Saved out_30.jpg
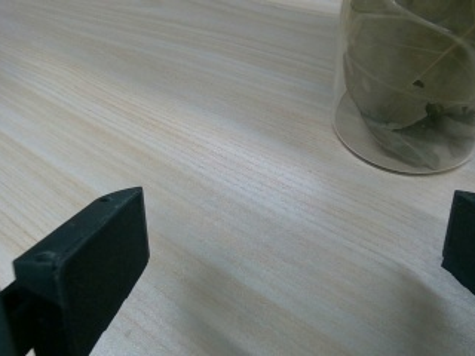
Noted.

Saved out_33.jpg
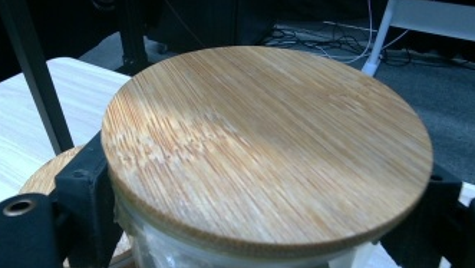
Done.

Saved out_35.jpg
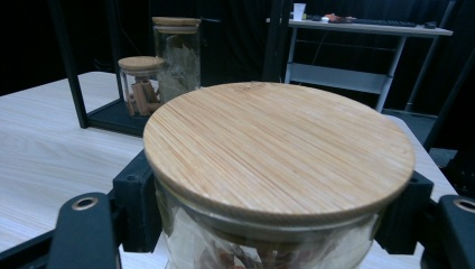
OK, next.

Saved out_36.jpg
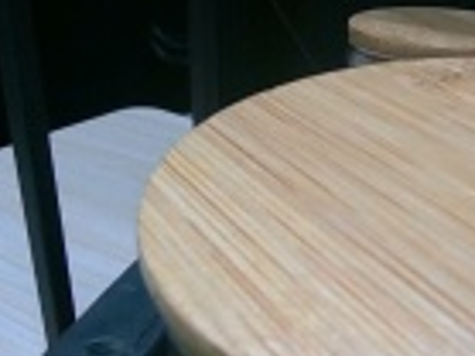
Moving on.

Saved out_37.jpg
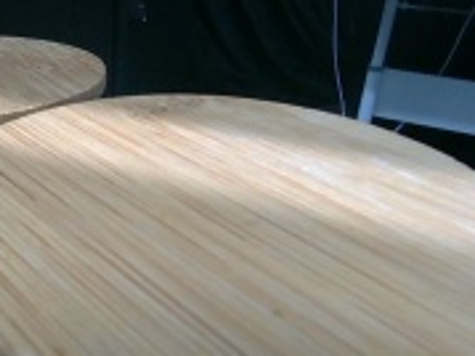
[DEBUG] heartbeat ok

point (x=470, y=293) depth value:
2.6 inches
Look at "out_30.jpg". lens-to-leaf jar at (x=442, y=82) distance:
3.6 inches
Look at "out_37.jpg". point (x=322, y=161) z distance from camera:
3.6 inches
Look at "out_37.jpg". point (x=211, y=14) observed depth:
79.9 inches
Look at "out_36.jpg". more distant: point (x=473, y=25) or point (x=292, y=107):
Point (x=473, y=25)
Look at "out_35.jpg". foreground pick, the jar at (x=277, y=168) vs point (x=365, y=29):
The jar at (x=277, y=168)
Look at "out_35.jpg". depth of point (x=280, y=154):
2.5 inches
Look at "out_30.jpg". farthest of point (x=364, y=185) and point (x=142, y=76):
Point (x=142, y=76)
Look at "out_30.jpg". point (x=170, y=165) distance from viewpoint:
5.7 inches
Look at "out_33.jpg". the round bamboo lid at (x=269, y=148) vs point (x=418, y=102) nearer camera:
The round bamboo lid at (x=269, y=148)
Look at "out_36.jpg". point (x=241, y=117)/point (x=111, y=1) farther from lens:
Point (x=111, y=1)
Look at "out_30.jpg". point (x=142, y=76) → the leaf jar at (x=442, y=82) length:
6.0 inches
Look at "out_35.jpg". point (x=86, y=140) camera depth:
14.4 inches
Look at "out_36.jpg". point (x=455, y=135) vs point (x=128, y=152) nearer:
Point (x=455, y=135)
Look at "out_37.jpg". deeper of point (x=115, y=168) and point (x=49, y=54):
Point (x=49, y=54)
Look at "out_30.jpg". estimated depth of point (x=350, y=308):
3.9 inches
